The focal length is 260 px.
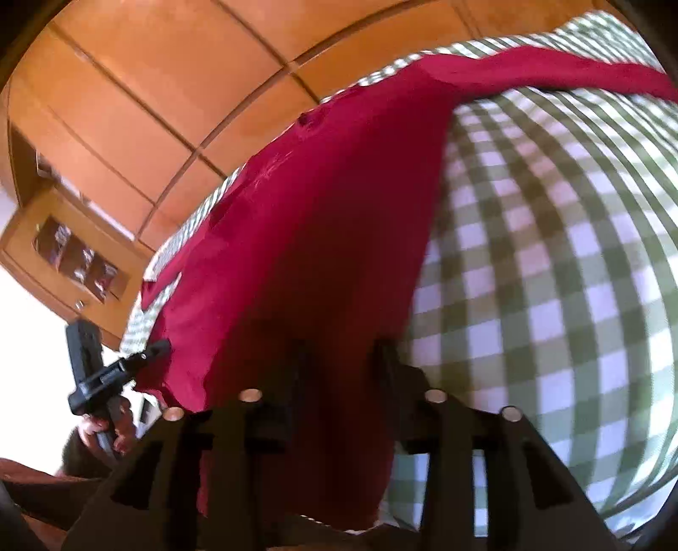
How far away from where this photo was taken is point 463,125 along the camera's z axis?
0.184 m

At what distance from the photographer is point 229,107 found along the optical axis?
495 millimetres

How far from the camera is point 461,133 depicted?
0.595ft

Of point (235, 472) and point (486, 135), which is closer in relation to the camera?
point (235, 472)

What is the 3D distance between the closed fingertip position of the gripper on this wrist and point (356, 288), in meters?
0.037

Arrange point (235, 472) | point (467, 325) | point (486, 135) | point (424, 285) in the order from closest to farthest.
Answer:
point (235, 472)
point (467, 325)
point (424, 285)
point (486, 135)

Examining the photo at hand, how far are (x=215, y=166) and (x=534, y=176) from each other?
793 millimetres

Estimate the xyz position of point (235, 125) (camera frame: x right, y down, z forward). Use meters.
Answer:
(-0.265, -0.418, 0.544)

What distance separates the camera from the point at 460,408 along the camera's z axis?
0.230 ft

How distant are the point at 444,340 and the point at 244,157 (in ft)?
2.365

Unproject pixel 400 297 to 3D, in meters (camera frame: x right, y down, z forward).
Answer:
(0.033, 0.005, 0.137)

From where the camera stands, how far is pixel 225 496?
41 mm

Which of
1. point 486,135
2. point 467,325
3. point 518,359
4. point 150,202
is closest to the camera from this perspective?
point 518,359

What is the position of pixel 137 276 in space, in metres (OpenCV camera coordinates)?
(-2.144, -0.118, 2.210)

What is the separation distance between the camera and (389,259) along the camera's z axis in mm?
142

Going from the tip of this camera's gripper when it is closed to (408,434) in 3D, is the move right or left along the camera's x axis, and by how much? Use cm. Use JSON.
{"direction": "right", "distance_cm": 2.0}

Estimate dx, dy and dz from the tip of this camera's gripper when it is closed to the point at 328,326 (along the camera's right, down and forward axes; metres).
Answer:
(-0.006, -0.017, 0.000)

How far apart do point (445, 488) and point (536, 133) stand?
226 mm

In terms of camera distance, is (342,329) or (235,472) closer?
(235,472)

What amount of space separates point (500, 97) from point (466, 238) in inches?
7.65

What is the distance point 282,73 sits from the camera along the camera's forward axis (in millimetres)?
421

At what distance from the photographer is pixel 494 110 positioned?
0.172 metres

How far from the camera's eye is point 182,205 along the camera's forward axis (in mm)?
819

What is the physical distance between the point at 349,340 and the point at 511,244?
0.100 metres

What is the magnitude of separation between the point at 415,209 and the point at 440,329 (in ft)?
0.253

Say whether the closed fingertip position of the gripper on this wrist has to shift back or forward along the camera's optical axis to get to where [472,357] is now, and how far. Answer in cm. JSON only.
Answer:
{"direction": "back", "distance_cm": 2.3}

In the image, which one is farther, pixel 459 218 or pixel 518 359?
pixel 459 218
